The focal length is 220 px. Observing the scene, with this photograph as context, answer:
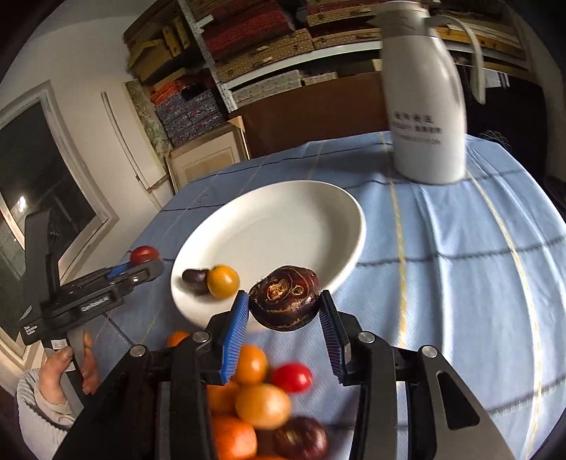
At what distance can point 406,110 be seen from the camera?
235 millimetres

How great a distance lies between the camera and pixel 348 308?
0.194 metres

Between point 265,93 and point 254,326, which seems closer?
point 254,326

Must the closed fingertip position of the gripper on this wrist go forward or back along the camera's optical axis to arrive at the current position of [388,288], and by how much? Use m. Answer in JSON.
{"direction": "forward", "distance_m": 0.062}

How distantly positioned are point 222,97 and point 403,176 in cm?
115.6

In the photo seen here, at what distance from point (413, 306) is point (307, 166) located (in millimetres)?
369

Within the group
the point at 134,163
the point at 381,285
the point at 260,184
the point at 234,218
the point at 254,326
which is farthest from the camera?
the point at 134,163

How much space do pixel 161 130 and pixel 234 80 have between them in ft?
2.402

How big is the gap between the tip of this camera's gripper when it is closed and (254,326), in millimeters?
63

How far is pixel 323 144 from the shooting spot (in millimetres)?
522

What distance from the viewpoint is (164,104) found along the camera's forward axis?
3.787ft

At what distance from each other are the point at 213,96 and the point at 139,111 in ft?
1.901

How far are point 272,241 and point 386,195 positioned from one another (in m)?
0.185

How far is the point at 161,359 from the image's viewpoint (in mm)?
62

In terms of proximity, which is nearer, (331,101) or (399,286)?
(399,286)

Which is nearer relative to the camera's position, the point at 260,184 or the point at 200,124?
the point at 260,184

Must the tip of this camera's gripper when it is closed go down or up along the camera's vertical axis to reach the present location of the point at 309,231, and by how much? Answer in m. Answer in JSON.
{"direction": "up", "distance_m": 0.049}

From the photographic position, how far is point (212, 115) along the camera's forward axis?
1.170m

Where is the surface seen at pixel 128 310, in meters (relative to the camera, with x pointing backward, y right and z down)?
(-0.302, -0.278, 0.124)

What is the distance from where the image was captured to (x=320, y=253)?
0.823ft

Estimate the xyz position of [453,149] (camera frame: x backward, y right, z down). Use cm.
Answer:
(-22.8, 25.1, -13.6)

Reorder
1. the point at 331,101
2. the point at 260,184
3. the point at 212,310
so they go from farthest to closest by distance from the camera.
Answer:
the point at 331,101
the point at 260,184
the point at 212,310

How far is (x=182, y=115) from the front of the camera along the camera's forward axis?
1200mm

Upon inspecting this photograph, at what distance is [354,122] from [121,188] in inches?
55.97

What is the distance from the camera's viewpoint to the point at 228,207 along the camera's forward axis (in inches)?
14.16

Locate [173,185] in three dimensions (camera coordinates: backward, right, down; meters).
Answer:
(-1.453, -0.839, -0.415)

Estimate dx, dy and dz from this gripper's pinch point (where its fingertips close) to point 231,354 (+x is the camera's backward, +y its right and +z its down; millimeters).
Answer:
(57, -21, 6)
